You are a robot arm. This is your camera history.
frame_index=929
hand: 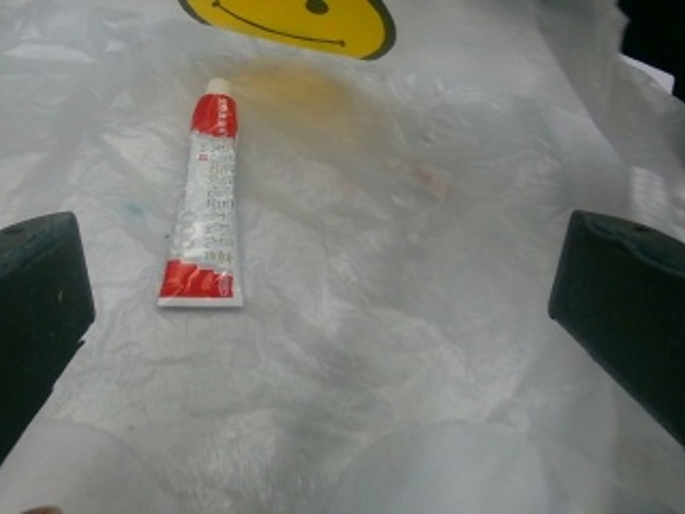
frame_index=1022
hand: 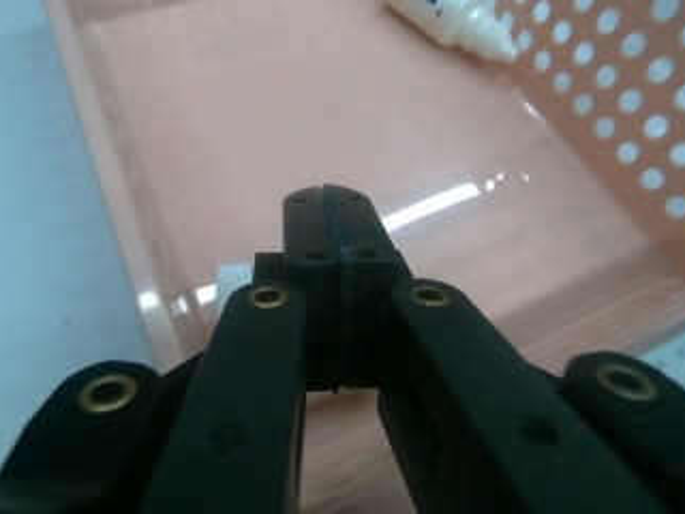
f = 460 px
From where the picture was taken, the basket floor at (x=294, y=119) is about 22 centimeters away.
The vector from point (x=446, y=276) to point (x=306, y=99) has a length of 11 centimeters.
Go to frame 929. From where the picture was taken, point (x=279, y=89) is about 27 centimeters away.
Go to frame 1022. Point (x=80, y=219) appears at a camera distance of 18 centimeters.
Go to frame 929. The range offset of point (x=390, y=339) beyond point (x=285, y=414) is 3 centimeters.
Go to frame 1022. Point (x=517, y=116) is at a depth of 24 centimeters.
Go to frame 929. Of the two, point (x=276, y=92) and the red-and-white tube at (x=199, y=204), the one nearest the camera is the red-and-white tube at (x=199, y=204).
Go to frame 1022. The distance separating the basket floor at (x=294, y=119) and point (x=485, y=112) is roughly 10 centimeters.
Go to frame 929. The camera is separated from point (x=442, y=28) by 34 centimeters.
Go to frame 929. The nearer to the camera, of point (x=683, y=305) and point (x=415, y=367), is point (x=683, y=305).
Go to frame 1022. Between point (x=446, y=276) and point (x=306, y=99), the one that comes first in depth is point (x=446, y=276).
